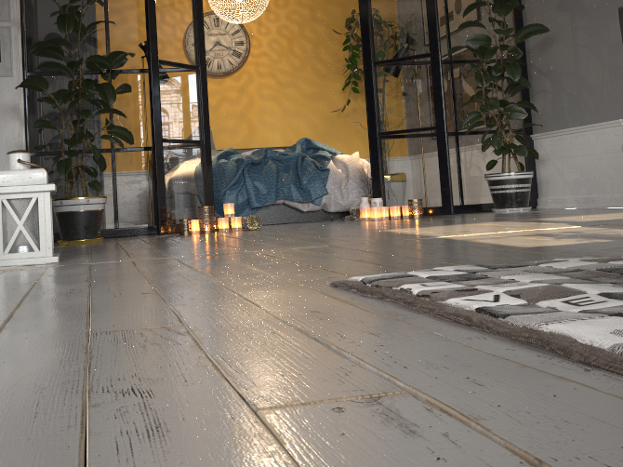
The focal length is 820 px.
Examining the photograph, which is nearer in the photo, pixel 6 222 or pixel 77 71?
pixel 6 222

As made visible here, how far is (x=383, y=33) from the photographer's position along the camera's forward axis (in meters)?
6.31

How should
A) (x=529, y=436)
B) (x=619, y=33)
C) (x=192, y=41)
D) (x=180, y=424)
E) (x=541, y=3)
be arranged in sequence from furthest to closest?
(x=541, y=3)
(x=192, y=41)
(x=619, y=33)
(x=180, y=424)
(x=529, y=436)

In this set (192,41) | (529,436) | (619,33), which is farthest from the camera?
(192,41)

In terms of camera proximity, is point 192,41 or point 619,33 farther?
point 192,41

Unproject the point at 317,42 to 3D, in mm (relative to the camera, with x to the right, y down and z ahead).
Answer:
(72, -2128, 9033)

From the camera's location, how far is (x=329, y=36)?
29.8ft

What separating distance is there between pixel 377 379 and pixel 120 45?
543 centimetres

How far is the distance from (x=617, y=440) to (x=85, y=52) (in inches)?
225

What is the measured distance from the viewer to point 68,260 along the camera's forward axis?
3493mm

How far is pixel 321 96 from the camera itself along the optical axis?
29.7 feet

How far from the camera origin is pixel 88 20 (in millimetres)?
5842

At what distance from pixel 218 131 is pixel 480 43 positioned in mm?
3640

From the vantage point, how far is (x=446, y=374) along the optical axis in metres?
0.91

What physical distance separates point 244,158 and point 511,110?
6.94 feet

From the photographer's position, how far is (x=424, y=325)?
49.4 inches

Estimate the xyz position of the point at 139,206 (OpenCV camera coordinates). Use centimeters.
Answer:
(-125, -19, 598)

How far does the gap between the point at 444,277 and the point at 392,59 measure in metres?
4.86

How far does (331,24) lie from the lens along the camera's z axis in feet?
29.8

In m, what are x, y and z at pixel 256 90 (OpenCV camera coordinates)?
(-0.60, -1.55, 8.87)

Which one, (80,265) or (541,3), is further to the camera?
(541,3)

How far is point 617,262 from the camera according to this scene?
1751 millimetres

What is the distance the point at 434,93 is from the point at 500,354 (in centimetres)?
530
